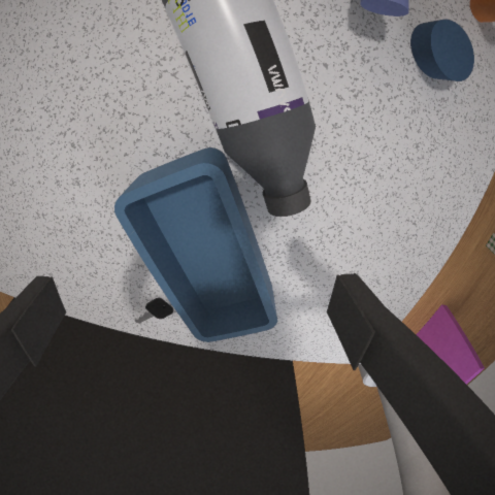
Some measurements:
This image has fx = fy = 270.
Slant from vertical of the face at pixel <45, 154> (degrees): 90 deg
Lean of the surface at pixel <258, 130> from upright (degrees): 77 deg
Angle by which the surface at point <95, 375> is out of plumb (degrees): 0 deg
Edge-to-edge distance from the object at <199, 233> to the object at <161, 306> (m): 0.03 meters
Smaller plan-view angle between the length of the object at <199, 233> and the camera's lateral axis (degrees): 73 deg
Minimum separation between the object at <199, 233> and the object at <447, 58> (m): 0.17 meters
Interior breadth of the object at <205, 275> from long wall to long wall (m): 0.06 meters
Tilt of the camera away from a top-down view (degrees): 34 deg
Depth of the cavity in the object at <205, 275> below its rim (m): 0.04 meters
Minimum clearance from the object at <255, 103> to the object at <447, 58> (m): 0.10 meters
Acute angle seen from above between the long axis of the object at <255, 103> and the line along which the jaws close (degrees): 70 deg
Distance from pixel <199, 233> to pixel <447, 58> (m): 0.24 meters
